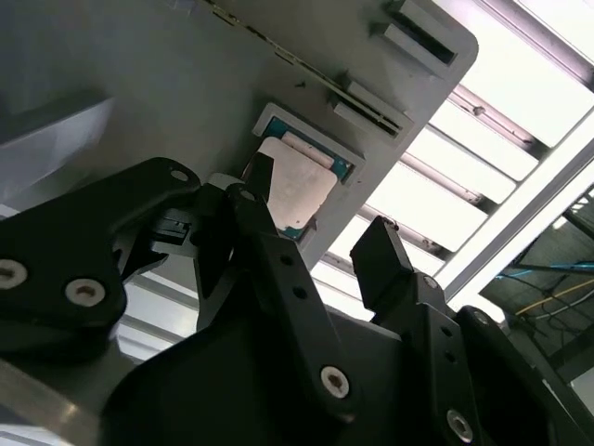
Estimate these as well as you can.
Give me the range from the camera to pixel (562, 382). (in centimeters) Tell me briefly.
Pixel (562, 382) is at a depth of 105.9 cm.
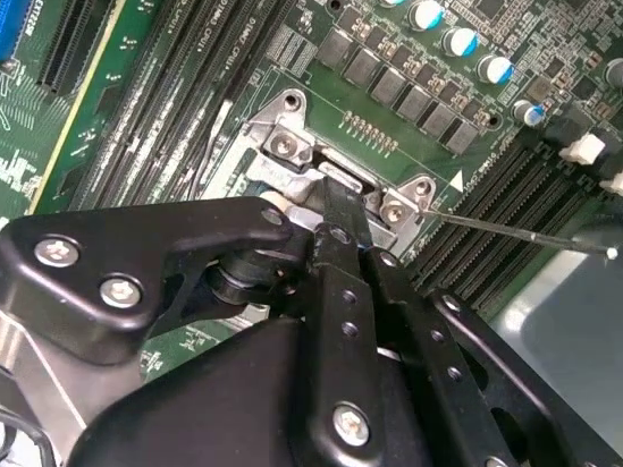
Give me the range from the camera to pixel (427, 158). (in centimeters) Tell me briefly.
Pixel (427, 158) is at a depth of 16.0 cm.
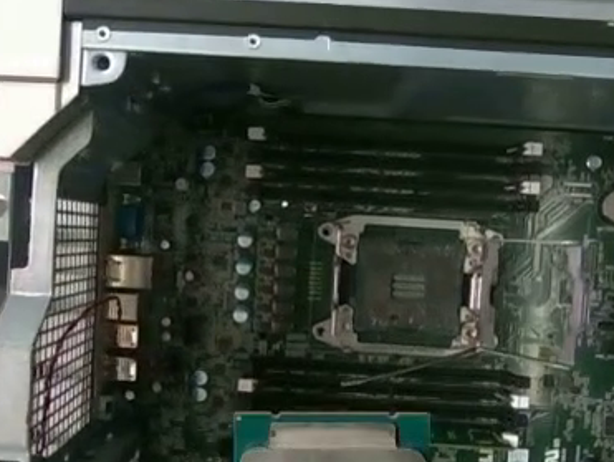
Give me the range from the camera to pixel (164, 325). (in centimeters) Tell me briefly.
Pixel (164, 325) is at a depth of 36.6 cm.
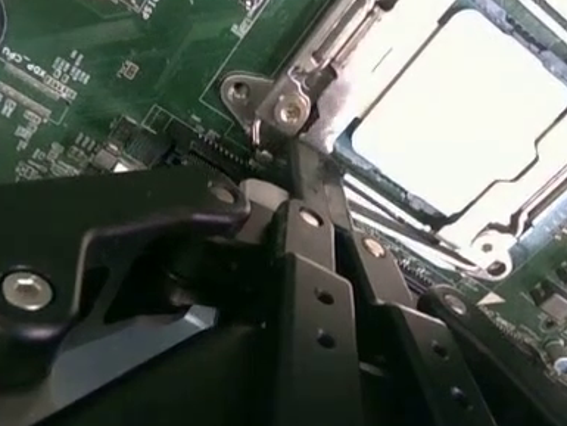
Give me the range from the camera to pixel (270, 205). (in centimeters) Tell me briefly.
Pixel (270, 205) is at a depth of 13.1 cm.
